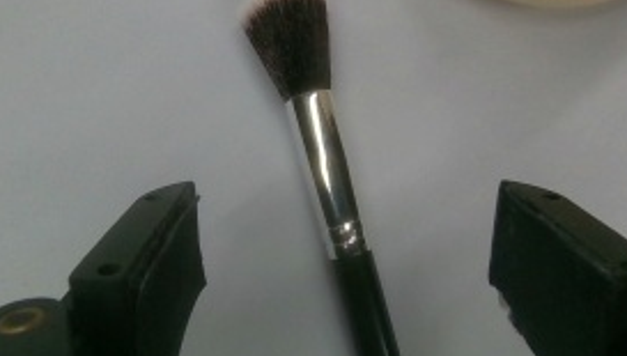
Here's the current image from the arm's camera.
Q: Camera distance of the spot at pixel (302, 308)? Tell me briefly.
A: The camera is 14.1cm from the spot at pixel (302, 308).
Q: Can you estimate how far the spot at pixel (265, 194) is from the brush located at (329, 194)? Tell me briefly.
A: My estimate is 1.9cm.
Q: Check whether the distance from the camera to the brush located at (329, 194) is below 30cm.
A: yes
Q: Give me the depth of the spot at pixel (352, 111). Tell me briefly.
A: 14.8cm, roughly.
